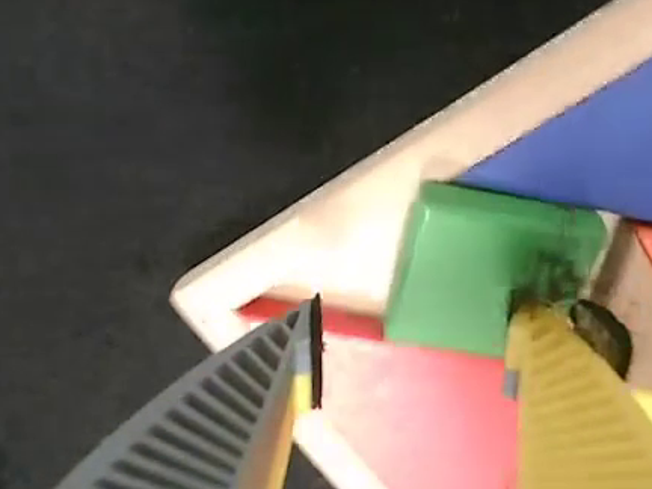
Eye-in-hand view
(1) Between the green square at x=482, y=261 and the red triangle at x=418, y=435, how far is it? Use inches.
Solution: Around 1.8 in
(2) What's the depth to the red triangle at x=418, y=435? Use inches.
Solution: Around 5.9 in
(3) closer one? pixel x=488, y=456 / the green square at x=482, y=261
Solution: The green square at x=482, y=261
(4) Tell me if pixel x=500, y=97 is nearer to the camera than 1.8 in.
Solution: Nope
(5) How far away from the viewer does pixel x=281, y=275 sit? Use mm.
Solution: Around 136 mm
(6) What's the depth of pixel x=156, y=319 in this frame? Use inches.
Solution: Around 5.9 in
